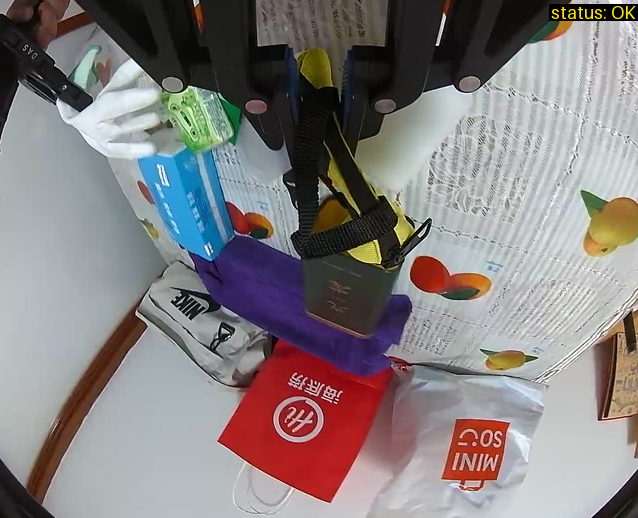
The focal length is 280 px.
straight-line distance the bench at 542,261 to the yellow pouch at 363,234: 7.6 inches
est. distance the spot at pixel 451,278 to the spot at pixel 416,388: 8.7 inches
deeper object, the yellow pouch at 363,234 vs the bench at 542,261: The bench
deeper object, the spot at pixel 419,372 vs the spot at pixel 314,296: The spot at pixel 419,372
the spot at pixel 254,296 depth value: 19.6 inches
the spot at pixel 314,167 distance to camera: 3.5 inches
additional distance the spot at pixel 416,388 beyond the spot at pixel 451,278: 5.0 inches
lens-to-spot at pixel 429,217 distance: 8.2 inches
